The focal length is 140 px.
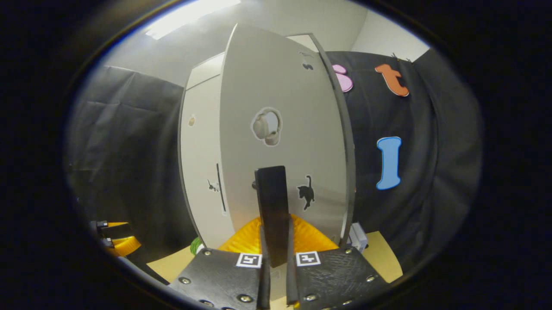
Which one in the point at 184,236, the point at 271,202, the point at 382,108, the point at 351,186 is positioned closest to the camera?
the point at 271,202

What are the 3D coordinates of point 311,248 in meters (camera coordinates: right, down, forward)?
(0.023, 0.069, 0.073)

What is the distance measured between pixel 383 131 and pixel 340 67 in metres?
0.47

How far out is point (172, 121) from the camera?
759 millimetres

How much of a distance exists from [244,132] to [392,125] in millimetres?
730

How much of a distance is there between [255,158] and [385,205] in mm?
809

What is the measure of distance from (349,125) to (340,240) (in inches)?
12.34

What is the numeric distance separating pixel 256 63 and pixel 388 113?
0.70 m

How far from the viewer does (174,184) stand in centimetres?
75.2

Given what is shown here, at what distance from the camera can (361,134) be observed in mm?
563

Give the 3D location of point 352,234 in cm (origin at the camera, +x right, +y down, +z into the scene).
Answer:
(27.9, 32.1, 38.3)

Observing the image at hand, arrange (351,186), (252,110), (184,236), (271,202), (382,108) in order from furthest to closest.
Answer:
(184,236) > (382,108) > (351,186) > (252,110) > (271,202)

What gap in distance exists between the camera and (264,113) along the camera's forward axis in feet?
0.48

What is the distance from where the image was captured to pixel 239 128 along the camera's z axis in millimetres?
135

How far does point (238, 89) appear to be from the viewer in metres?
0.14

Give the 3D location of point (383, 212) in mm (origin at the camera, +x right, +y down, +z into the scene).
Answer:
(612, 350, 563)

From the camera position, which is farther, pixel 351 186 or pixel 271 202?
pixel 351 186

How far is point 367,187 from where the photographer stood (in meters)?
0.58

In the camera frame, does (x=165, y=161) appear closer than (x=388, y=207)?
No

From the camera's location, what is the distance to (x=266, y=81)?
0.493ft

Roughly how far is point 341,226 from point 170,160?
3.348 ft

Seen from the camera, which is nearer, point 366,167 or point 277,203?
point 277,203

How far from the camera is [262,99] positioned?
14.6 cm
